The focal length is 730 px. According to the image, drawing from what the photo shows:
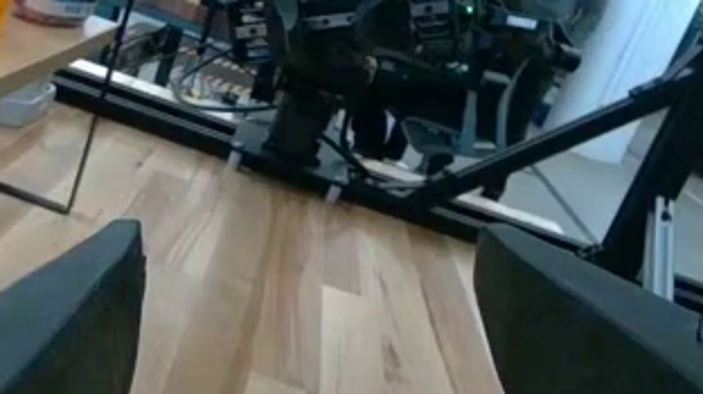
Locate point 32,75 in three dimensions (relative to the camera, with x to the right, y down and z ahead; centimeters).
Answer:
(-15.7, -5.9, 33.9)

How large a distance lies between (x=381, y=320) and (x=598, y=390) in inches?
18.99

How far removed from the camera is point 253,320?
490 millimetres

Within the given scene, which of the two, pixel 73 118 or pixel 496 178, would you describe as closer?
pixel 73 118

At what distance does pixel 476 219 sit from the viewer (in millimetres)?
814

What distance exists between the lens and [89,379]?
0.255 feet

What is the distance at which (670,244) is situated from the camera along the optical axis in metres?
0.77

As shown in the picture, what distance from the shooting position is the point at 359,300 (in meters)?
0.58

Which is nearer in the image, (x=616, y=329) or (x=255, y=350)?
(x=616, y=329)

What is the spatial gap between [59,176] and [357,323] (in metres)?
0.26

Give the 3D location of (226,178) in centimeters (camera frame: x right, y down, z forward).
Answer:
(-12.4, -1.8, 70.8)

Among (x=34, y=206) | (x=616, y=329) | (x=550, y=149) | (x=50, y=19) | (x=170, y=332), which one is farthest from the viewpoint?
(x=550, y=149)

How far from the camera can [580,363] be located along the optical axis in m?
0.09

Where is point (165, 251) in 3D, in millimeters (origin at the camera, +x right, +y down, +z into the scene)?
(-138, 40, 531)

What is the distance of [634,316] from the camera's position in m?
0.08

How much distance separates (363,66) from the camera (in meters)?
0.70

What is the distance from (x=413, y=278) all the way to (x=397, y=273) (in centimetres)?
1.7

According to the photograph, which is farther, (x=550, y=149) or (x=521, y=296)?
(x=550, y=149)

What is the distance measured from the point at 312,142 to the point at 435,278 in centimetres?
19.3

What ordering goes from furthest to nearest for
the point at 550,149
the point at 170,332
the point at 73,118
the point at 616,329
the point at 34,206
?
1. the point at 550,149
2. the point at 73,118
3. the point at 34,206
4. the point at 170,332
5. the point at 616,329

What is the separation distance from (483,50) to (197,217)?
0.27 metres

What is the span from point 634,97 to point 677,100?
0.04 m

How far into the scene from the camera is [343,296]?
57.5 cm
